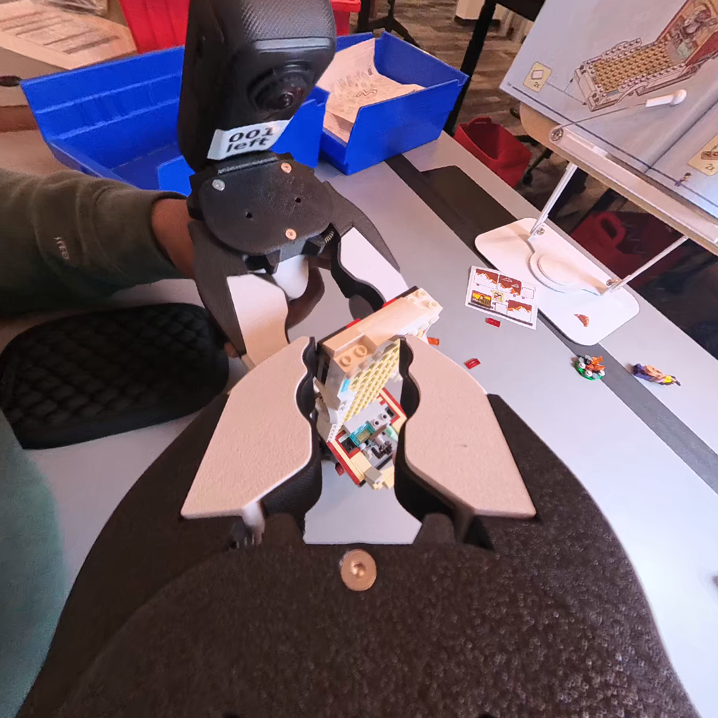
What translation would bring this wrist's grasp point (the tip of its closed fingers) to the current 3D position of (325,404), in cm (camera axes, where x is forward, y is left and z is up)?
(1.9, 1.8, -3.3)

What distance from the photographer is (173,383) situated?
0.272 meters

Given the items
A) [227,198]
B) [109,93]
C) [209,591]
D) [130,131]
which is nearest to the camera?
[209,591]

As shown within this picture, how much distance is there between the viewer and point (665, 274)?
1.620 metres

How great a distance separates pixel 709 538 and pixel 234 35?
51.0cm

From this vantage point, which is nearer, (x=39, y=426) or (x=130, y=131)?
(x=39, y=426)

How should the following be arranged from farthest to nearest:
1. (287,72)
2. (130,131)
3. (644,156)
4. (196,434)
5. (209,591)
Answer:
1. (130,131)
2. (644,156)
3. (287,72)
4. (196,434)
5. (209,591)

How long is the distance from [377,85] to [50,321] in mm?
686

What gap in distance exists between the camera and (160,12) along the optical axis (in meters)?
0.487

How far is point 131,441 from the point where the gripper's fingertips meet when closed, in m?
0.243

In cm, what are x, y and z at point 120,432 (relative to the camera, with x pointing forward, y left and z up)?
(26.2, 20.8, -6.4)

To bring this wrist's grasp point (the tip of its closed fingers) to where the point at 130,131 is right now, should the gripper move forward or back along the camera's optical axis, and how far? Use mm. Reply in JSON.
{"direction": "forward", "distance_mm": 277}

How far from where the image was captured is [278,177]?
0.553ft

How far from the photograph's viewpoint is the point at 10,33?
52.4cm

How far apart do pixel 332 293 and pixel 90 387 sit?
25.6 cm

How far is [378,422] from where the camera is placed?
21.2 cm

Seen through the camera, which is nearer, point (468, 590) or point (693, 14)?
point (468, 590)

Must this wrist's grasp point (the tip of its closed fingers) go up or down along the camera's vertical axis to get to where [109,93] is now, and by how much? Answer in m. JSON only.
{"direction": "up", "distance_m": 0.331}

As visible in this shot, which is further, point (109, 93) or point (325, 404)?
point (109, 93)

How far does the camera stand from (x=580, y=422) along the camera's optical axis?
1.109 feet

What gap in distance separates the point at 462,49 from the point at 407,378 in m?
4.797

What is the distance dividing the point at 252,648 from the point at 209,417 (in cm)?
5.6

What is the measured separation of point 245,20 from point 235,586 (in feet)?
0.456

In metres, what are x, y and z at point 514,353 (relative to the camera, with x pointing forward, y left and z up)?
(0.372, -0.191, 0.006)

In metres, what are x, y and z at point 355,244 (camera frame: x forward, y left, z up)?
(0.184, 0.002, 0.070)

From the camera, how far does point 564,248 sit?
486mm

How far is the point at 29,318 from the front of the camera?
11.85 inches
